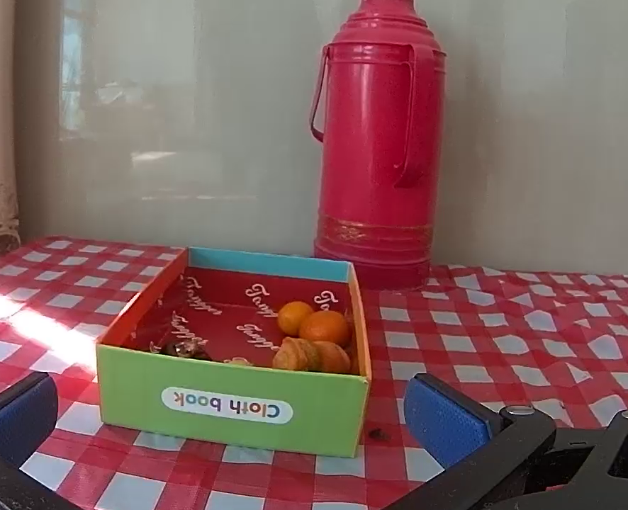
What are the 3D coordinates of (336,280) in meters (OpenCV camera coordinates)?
(0.022, 0.025, 0.526)

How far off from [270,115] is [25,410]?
66.9 cm

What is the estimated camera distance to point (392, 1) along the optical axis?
1.889ft

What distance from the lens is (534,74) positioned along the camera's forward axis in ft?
2.319

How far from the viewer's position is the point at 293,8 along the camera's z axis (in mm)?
693

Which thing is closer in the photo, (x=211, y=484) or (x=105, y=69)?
(x=211, y=484)

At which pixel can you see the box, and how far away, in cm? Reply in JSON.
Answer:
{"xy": [233, 403], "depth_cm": 30.1}

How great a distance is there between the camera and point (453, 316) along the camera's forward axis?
563mm

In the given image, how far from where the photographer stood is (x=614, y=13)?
676mm

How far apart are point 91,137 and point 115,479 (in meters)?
0.613

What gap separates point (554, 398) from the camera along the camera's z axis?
39.4 centimetres

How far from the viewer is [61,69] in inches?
28.21

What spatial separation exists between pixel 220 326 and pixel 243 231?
30.9 centimetres

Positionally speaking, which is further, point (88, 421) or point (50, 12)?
point (50, 12)

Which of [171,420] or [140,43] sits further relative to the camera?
[140,43]

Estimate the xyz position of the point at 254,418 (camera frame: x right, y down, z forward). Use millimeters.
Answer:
(-33, 97, 304)

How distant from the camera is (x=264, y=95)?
2.380 feet

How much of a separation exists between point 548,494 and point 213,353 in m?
0.382

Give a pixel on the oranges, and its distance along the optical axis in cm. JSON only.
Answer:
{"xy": [316, 322], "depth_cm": 43.3}
